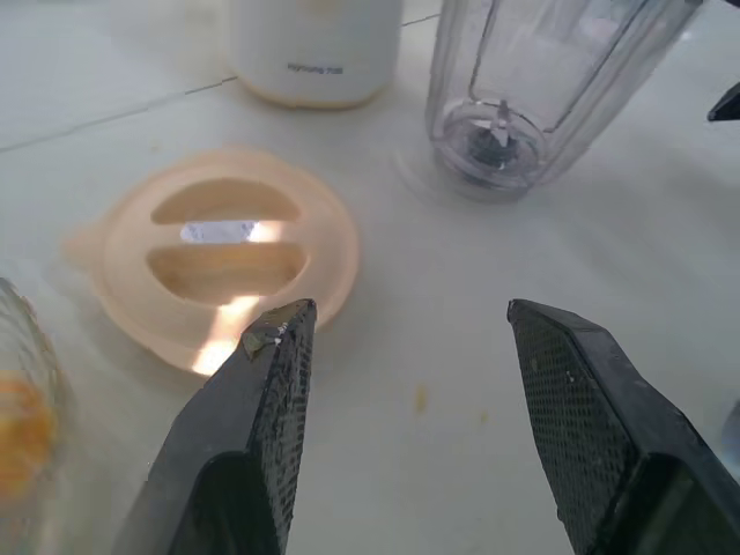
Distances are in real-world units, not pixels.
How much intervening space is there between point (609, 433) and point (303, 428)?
0.162ft

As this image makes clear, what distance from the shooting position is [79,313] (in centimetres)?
21.7

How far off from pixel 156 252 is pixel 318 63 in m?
0.169

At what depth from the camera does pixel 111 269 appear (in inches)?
8.29

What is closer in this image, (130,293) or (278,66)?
(130,293)

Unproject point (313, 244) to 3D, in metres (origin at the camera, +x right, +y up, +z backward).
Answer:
(-0.028, 0.018, -0.240)

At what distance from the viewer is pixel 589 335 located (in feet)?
0.247

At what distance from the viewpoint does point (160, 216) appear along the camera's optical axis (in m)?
0.237

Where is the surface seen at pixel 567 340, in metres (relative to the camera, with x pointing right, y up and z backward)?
(0.033, -0.010, -0.075)

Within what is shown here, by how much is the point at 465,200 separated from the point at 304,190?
0.107 meters

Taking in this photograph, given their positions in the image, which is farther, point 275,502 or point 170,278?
point 170,278

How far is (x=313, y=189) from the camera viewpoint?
26.4 centimetres

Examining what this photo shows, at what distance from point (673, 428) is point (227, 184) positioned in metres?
0.240

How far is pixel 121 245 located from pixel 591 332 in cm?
21.3

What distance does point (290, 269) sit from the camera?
237mm

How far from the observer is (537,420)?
8.7cm

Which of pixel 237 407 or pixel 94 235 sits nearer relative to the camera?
pixel 237 407

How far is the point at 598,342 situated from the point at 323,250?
0.586ft

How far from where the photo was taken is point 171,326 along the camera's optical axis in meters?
0.200

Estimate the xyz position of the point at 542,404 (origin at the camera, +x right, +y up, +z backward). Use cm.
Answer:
(3.3, -2.4, -8.5)

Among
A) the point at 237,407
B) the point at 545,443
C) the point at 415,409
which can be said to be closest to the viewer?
the point at 237,407

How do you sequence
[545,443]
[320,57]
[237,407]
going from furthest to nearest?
[320,57] > [545,443] > [237,407]

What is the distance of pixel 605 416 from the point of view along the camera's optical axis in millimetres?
63
